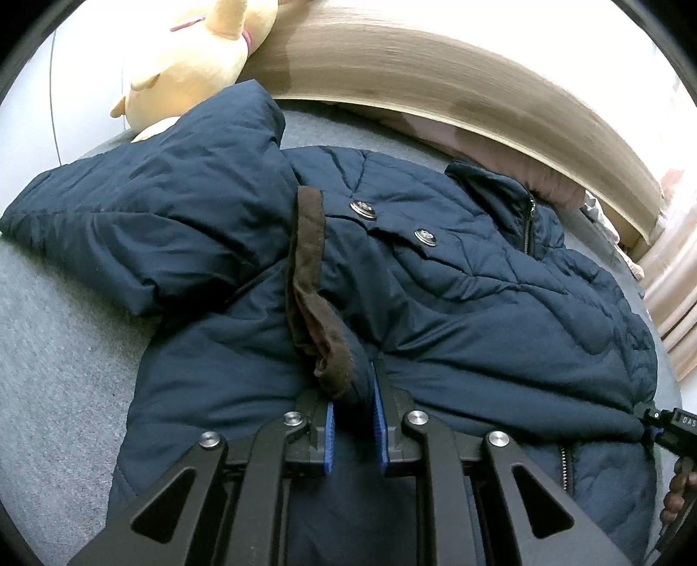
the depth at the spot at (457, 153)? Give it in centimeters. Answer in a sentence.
The depth of the spot at (457, 153) is 39.3 centimeters.
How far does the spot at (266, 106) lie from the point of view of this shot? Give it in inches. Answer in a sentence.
The depth of the spot at (266, 106) is 4.7 inches.
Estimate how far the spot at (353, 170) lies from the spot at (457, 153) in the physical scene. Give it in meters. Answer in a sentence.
The 3D distance between the spot at (457, 153) and the spot at (353, 170) comes to 0.324 meters.
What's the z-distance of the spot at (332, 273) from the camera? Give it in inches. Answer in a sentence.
Along the camera's viewing axis, the spot at (332, 273) is 4.1 inches out.
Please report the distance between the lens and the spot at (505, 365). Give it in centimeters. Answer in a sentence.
The spot at (505, 365) lies at roughly 11.1 centimeters from the camera.
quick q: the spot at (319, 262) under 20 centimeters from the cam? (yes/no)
yes
